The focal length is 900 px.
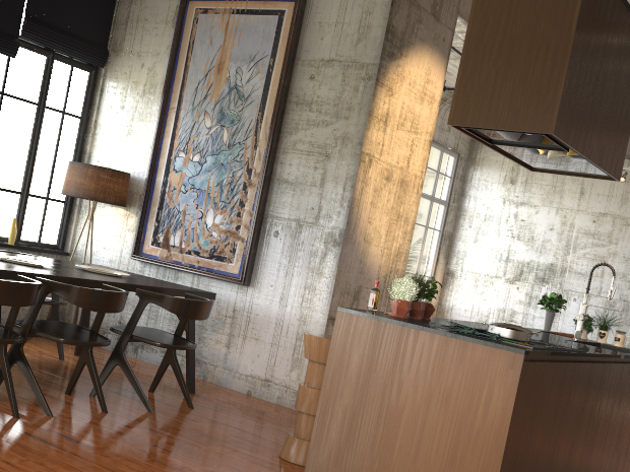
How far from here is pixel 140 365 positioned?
31.7ft

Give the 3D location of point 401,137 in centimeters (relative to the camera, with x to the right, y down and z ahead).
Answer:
(90, -103, 959)

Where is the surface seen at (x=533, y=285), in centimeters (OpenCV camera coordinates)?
(458, 106, 1929)

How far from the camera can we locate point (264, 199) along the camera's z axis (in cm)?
938

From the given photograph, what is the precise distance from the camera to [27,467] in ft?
16.9

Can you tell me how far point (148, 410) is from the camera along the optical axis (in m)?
7.39

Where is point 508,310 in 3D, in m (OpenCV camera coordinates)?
(4.11, 1.59, 19.51)

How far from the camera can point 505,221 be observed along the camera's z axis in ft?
64.9

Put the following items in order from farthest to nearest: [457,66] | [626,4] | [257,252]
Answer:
[457,66], [257,252], [626,4]

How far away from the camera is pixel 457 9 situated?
402 inches

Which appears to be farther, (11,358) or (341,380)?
(11,358)

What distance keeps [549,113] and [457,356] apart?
1512 mm

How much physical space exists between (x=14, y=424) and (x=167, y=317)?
155 inches

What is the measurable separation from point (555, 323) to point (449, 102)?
5.06 m

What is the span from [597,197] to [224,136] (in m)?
11.3

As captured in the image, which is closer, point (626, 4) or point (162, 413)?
point (626, 4)

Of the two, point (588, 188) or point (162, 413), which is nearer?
point (162, 413)

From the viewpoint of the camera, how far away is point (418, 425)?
17.9 ft

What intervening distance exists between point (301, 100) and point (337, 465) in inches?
183

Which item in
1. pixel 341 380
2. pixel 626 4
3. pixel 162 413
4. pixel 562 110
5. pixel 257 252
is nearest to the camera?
pixel 562 110

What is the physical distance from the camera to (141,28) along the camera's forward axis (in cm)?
1066

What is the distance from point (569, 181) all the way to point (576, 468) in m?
13.3

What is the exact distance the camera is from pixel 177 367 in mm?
8089
